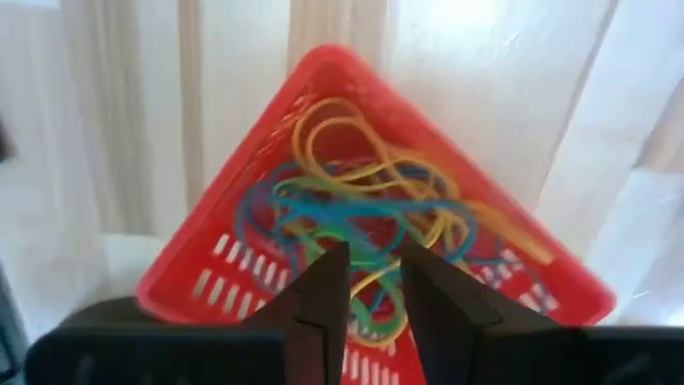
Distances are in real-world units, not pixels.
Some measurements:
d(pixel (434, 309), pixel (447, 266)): 1.2 centimetres
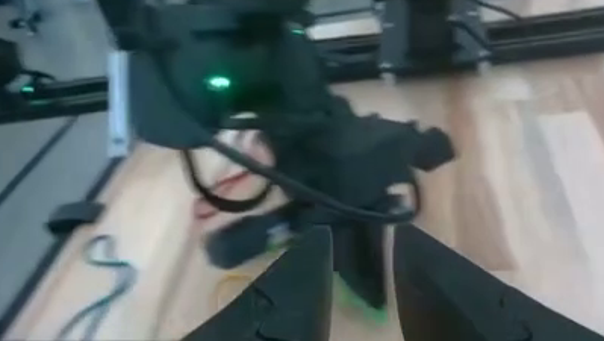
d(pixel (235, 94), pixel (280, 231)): 9.3 centimetres
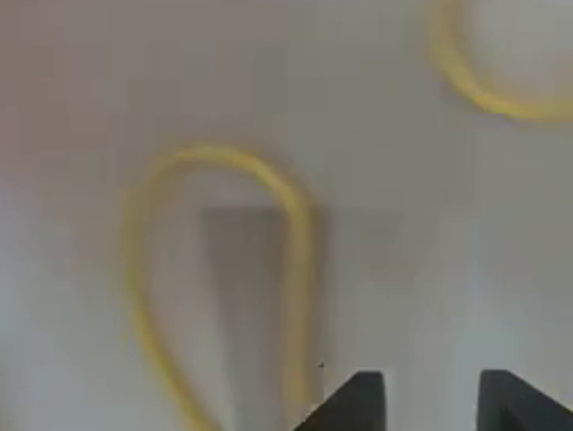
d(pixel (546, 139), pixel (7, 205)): 9.9 centimetres
